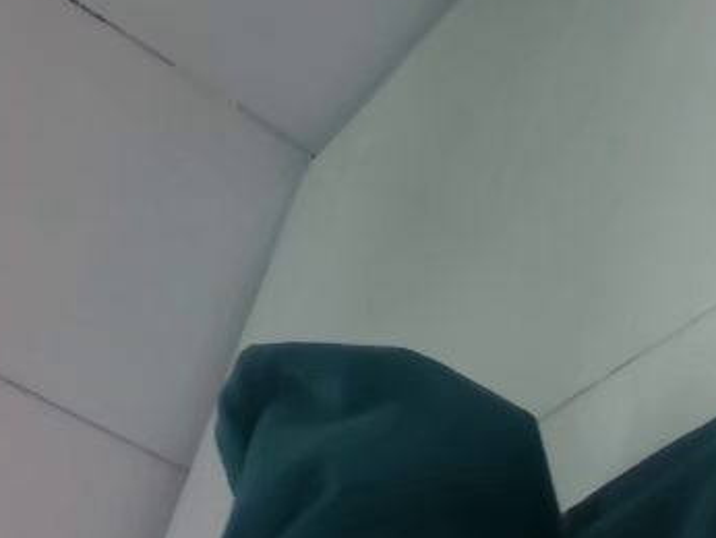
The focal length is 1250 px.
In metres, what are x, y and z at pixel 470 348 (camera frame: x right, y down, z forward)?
(0.061, 0.043, 0.676)

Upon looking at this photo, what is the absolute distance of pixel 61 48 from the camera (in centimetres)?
121.1

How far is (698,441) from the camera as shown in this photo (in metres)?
0.44

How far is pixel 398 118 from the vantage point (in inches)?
43.38

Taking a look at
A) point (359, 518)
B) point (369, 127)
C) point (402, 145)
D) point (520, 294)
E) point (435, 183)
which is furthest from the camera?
point (369, 127)

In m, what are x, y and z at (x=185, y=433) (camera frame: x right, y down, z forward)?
(-0.150, 0.144, 1.114)

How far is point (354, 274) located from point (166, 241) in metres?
0.28

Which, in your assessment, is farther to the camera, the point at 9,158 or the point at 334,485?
the point at 9,158

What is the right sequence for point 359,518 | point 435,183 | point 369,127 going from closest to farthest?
point 359,518 → point 435,183 → point 369,127

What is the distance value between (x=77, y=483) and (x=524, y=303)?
0.53 meters

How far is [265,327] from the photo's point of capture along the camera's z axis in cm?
112.3

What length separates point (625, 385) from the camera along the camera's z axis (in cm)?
50.7

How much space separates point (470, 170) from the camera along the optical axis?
2.767 feet

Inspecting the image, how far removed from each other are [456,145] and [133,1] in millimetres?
444

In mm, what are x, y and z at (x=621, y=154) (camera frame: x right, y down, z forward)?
(135, -59, 636)

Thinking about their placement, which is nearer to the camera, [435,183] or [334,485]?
[334,485]

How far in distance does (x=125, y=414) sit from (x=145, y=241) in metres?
0.17

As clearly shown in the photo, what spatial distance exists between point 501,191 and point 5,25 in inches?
23.91

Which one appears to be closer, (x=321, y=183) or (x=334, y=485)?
(x=334, y=485)

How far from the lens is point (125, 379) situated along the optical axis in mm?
1105

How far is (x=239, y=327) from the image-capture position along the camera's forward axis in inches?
46.87

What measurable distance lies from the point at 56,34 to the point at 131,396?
1.168 ft

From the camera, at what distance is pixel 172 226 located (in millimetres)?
1200
